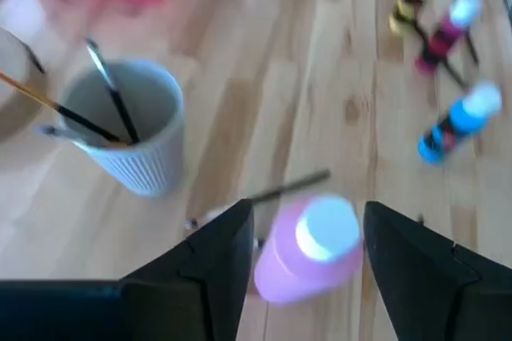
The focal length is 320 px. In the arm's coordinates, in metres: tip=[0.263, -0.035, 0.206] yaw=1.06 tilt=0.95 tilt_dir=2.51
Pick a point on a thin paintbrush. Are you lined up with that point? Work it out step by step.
Thin paintbrush: pixel (93, 47)
Going straight down, the gripper lands at: (252, 316)
Error right in the picture: about -0.135 m
Error up in the picture: about 0.150 m
Picture right, in the arm's axes = (cos(yaw), sin(yaw)) = (cos(1.06), sin(1.06)) = (0.489, 0.872)
Picture up, in the arm's axes = (-sin(yaw), cos(yaw)) = (-0.872, 0.489)
Move = error right * picture right + error up * picture up = -0.135 * (0.489, 0.872) + 0.150 * (-0.872, 0.489) = (-0.197, -0.044) m
Goal = tip + move = (0.263, -0.035) + (-0.197, -0.044) = (0.066, -0.079) m
Length of the move = sqrt((-0.197)^2 + (-0.044)^2) = 0.202 m
Lined up (within 0.02 m)? 0.202 >= 0.02, so no
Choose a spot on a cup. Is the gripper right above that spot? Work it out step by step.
Cup: pixel (144, 165)
Going straight down, the gripper lands at: (252, 316)
Error right in the picture: about -0.092 m
Error up in the picture: about 0.085 m
Picture right, in the arm's axes = (cos(yaw), sin(yaw)) = (cos(1.06), sin(1.06)) = (0.489, 0.872)
Picture up, in the arm's axes = (-sin(yaw), cos(yaw)) = (-0.872, 0.489)
Move = error right * picture right + error up * picture up = -0.092 * (0.489, 0.872) + 0.085 * (-0.872, 0.489) = (-0.119, -0.039) m
Goal = tip + move = (0.263, -0.035) + (-0.119, -0.039) = (0.144, -0.074) m
Length of the move = sqrt((-0.119)^2 + (-0.039)^2) = 0.125 m
Lined up (within 0.02 m)? 0.125 >= 0.02, so no
